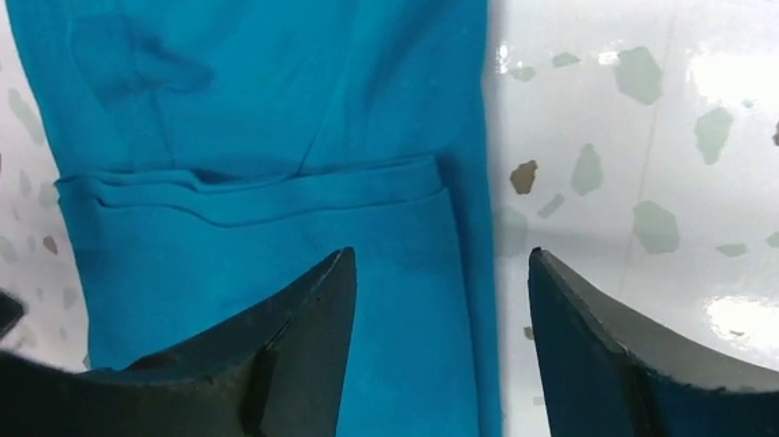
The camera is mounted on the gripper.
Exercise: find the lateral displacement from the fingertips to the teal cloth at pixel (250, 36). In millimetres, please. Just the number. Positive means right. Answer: -73
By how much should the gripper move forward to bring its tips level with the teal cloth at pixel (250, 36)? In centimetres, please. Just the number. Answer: 9.6
